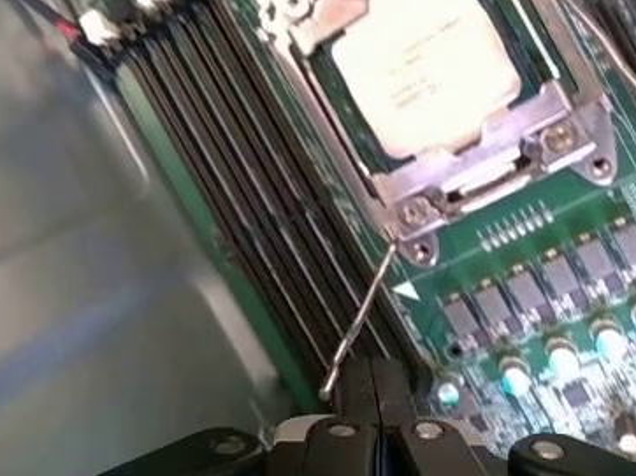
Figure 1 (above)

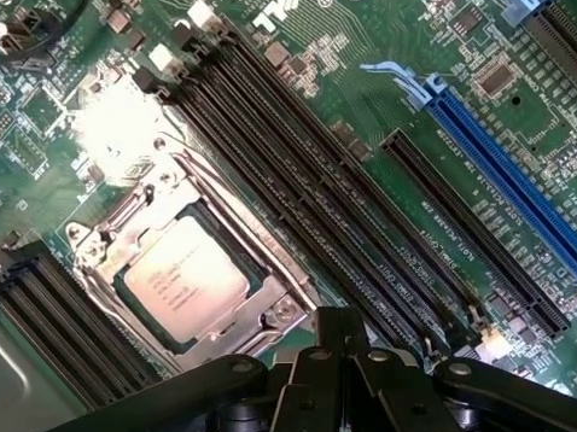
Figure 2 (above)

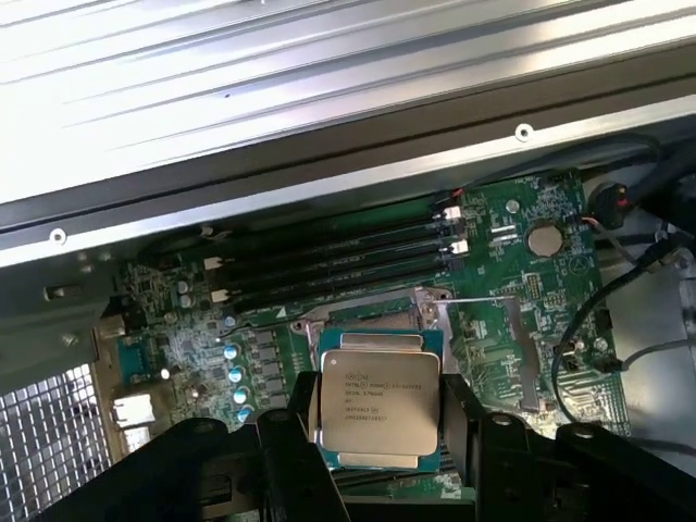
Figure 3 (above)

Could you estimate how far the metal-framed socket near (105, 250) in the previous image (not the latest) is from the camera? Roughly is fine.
20cm.
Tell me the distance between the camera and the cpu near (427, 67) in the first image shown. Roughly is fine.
19cm.
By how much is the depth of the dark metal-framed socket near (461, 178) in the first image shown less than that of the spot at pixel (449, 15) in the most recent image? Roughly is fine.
9cm.
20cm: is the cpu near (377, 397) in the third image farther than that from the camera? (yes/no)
No.
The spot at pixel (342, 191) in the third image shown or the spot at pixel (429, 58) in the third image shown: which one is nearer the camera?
The spot at pixel (342, 191) in the third image shown.
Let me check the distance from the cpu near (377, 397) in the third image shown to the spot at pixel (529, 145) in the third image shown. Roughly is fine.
9cm.
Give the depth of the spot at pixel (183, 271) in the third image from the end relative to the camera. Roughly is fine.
22cm.
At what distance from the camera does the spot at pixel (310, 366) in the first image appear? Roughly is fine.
23cm.
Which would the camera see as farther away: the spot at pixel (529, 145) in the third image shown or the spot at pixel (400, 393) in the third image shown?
The spot at pixel (400, 393) in the third image shown.
